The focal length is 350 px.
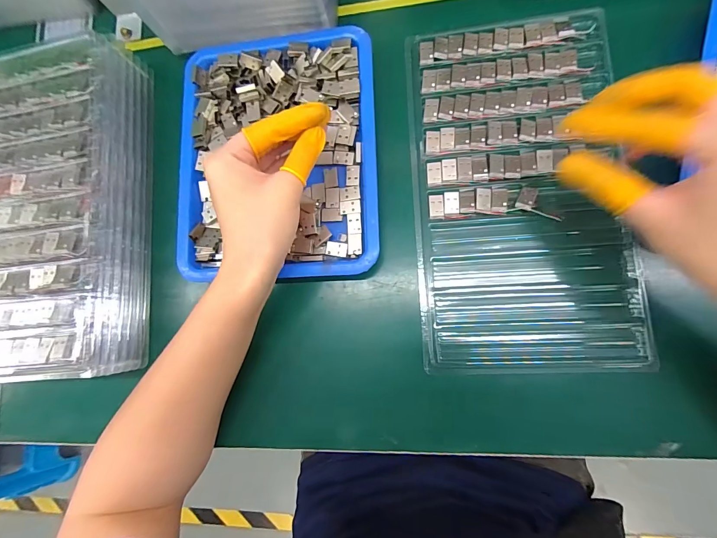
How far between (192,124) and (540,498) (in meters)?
0.516

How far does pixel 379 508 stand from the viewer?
365 mm

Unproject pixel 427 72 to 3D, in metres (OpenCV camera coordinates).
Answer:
(0.059, -0.170, 0.300)

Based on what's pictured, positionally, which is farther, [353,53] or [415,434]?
[353,53]

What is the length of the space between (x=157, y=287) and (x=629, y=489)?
4.031ft

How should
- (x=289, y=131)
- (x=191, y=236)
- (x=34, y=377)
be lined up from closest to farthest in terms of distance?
(x=289, y=131)
(x=191, y=236)
(x=34, y=377)

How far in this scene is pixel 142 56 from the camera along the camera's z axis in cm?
33.7

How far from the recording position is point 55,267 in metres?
0.281

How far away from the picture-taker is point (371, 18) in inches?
12.65

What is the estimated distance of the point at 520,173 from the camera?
0.277 meters

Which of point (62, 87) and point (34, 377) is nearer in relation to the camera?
point (62, 87)

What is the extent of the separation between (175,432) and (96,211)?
0.189 m

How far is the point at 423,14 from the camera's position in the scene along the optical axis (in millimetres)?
315

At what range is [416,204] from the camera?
29.5 cm

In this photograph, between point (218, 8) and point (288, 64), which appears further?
point (218, 8)

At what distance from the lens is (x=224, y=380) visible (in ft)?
0.888

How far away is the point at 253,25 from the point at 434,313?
56.6cm

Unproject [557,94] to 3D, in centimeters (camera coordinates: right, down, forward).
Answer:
(16.0, -14.0, 28.0)

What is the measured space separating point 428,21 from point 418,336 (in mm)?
281

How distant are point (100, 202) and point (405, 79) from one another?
28.1 cm

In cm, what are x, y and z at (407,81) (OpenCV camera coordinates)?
(4.3, -16.6, 30.8)

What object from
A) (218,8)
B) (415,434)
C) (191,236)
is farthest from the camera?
(218,8)

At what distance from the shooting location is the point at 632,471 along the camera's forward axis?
3.038 feet
